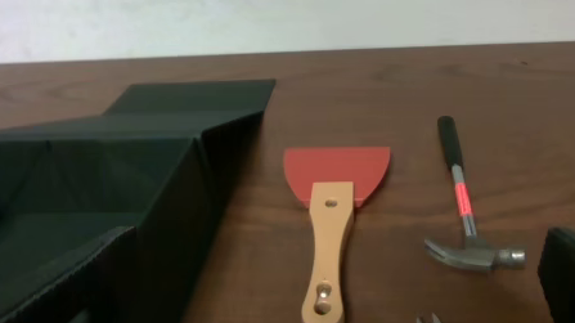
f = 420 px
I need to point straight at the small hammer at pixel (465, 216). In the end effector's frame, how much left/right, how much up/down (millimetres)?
Right by 94 mm, then down by 133 mm.
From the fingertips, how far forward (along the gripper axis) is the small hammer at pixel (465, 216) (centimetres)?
~18.1 cm.
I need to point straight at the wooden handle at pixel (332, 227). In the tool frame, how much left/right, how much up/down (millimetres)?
Left by 5 mm, then down by 131 mm.
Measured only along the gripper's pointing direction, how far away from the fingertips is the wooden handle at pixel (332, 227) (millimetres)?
~167 mm.
